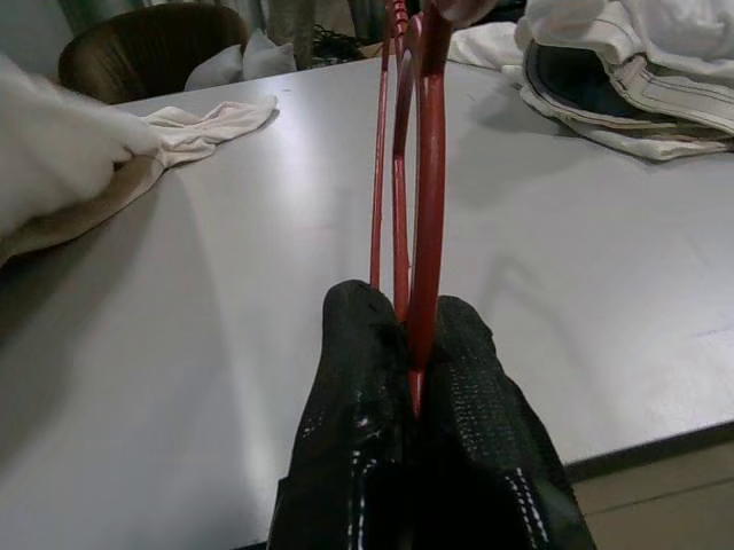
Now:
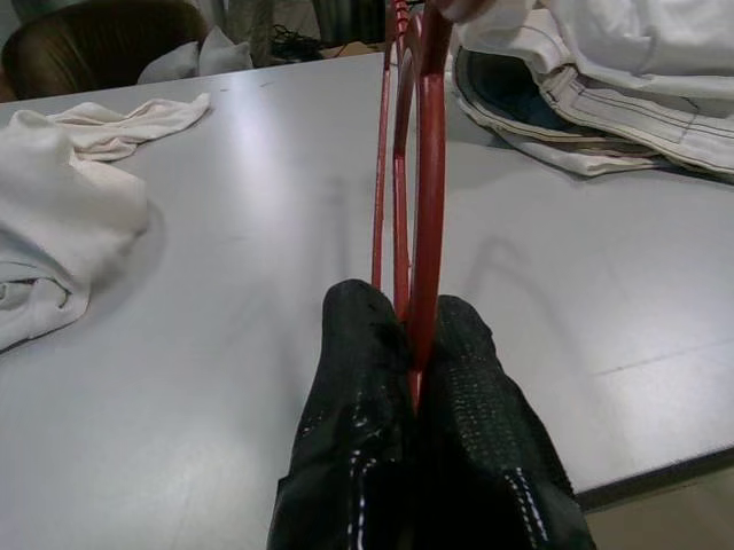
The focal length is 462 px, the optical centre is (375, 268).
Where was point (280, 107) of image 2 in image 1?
[344, 104]
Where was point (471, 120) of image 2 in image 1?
[536, 112]
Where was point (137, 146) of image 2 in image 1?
[215, 146]
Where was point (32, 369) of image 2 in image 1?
[179, 339]
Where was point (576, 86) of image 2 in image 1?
[645, 74]
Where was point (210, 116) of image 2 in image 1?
[277, 116]
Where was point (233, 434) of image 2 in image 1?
hidden
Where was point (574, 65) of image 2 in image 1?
[643, 54]
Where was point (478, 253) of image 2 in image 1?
[564, 234]
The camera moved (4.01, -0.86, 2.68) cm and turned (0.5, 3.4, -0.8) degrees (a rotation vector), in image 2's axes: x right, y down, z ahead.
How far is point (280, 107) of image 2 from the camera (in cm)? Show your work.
Same point in image 1: (344, 104)
Lens distortion: small
With the camera's turn undone = (344, 104) rotated by (-0.5, -3.4, 0.8) degrees = (319, 107)
Disparity in x = 319 - 280 = 39 px
Pixels from centre = 319 - 375 = -56 px
Depth = (focal length · move right - pixels from centre · move ahead) / disparity = (462 · 4.01 - (-56) · 2.68) / 39 = (1852.62 - (-150.08)) / 39 = 2002.7 / 39 = 51.4 cm
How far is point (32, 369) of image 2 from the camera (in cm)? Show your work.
Same point in image 1: (179, 339)
Lens distortion: too large to triangulate
Depth ≈ 21.2 cm
